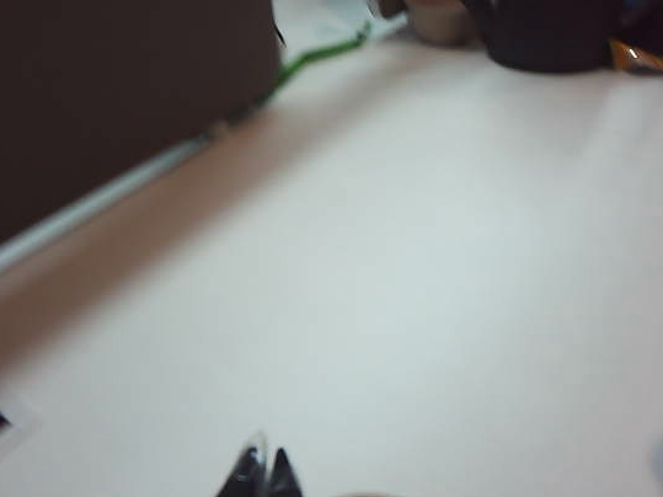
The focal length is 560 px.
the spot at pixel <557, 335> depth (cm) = 35.5
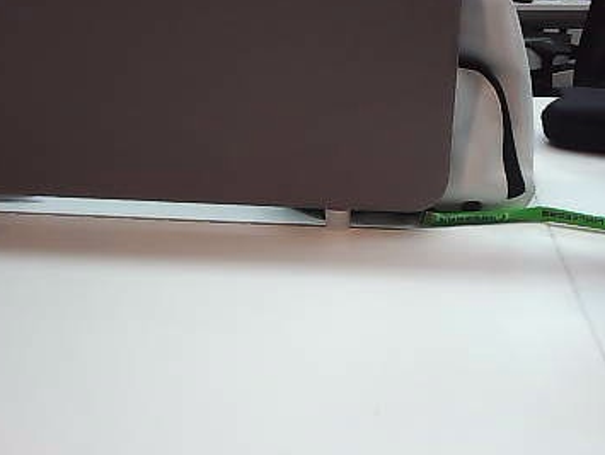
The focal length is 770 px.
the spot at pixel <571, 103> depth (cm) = 102.5
